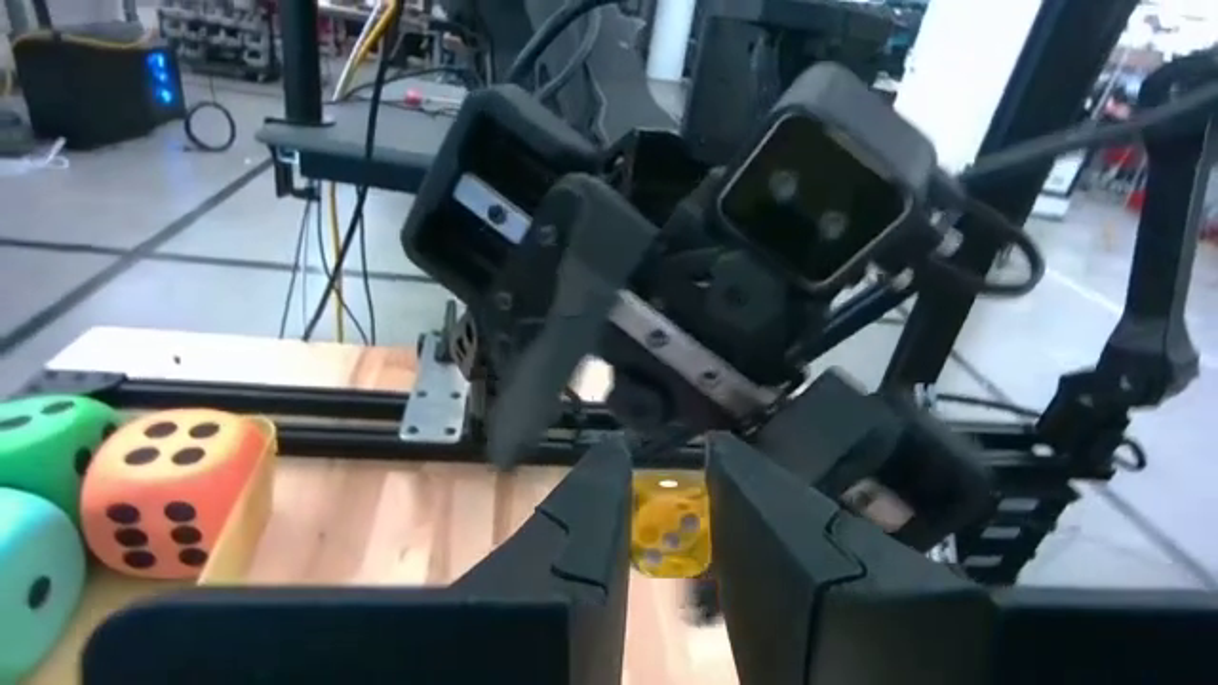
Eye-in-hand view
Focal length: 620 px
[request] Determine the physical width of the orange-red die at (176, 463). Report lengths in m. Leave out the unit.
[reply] 0.083
